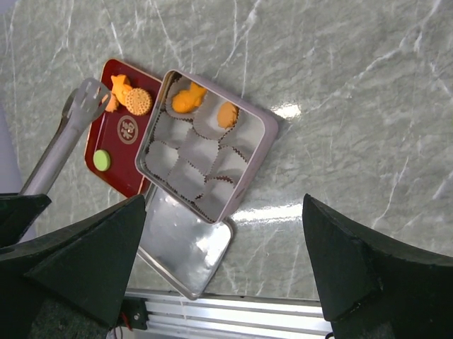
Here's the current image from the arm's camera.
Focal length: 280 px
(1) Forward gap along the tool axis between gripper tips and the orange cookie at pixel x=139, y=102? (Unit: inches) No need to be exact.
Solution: About 13 in.
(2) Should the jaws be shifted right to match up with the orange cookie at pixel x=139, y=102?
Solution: No.
